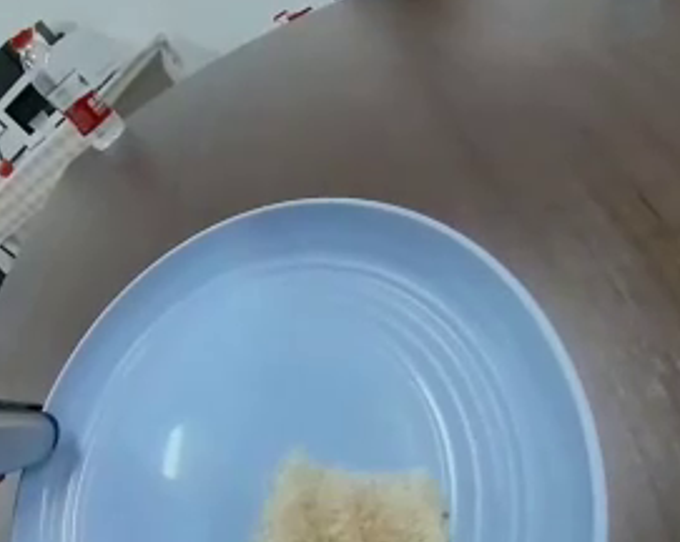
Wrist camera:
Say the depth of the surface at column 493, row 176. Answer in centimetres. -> 19.8 cm
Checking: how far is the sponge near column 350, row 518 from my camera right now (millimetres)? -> 105 mm
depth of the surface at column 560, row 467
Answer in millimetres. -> 89 mm
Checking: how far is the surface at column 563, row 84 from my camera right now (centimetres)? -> 23.8 cm
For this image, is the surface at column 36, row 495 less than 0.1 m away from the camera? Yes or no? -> no
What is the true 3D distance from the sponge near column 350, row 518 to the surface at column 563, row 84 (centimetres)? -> 28.8 cm
